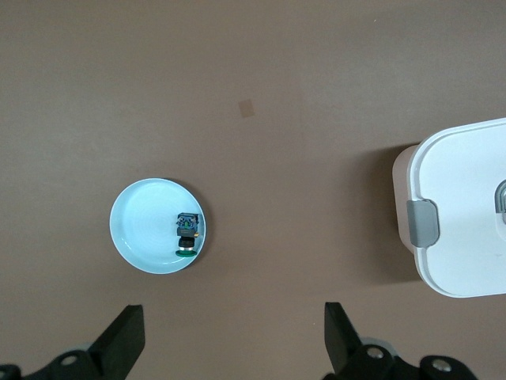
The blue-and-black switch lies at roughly 563 millimetres from the camera.
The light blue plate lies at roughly 593 millimetres from the camera.
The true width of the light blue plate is 186 millimetres.
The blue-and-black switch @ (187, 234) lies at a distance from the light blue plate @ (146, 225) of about 93 millimetres.
